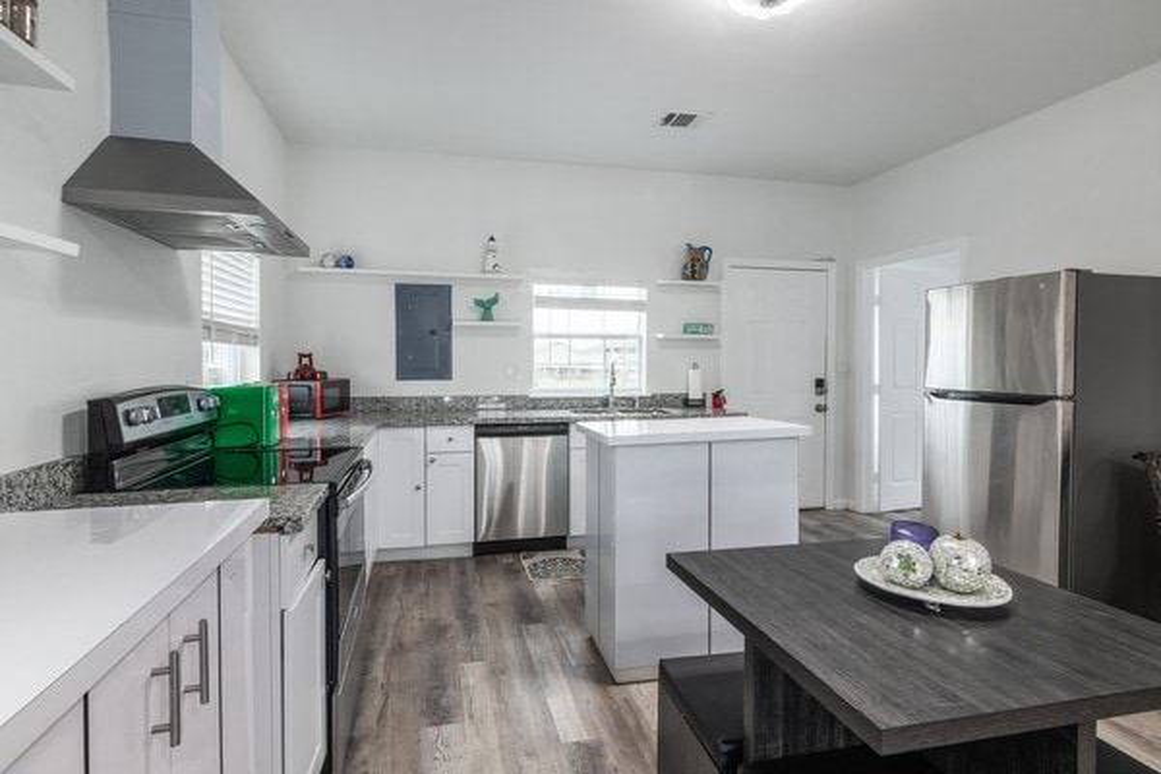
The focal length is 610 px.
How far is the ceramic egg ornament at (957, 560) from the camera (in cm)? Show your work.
Endpoints: (932, 564), (993, 564)
Actual span ≈ 11.8 cm
Span in the image = 993 - 932 = 61 px
Distance from the camera = focal length × actual span / span in the image = 610 × 11.8 / 61 = 118.0 cm
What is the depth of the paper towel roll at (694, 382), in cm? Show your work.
Endpoints: (695, 362), (695, 401)
Actual span ≈ 30.9 cm
Span in the image = 401 - 362 = 39 px
Distance from the camera = focal length × actual span / span in the image = 610 × 30.9 / 39 = 483.3 cm
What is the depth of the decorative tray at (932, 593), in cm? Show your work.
Endpoints: (855, 574), (1013, 597)
Actual span ≈ 30.7 cm
Span in the image = √((1013 - 855)² + (597 - 574)²) = 160 px
Distance from the camera = focal length × actual span / span in the image = 610 × 30.7 / 160 = 117.0 cm
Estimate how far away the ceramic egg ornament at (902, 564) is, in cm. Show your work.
Endpoints: (879, 563), (932, 563)
Actual span ≈ 10.6 cm
Span in the image = 932 - 879 = 53 px
Distance from the camera = focal length × actual span / span in the image = 610 × 10.6 / 53 = 122.0 cm
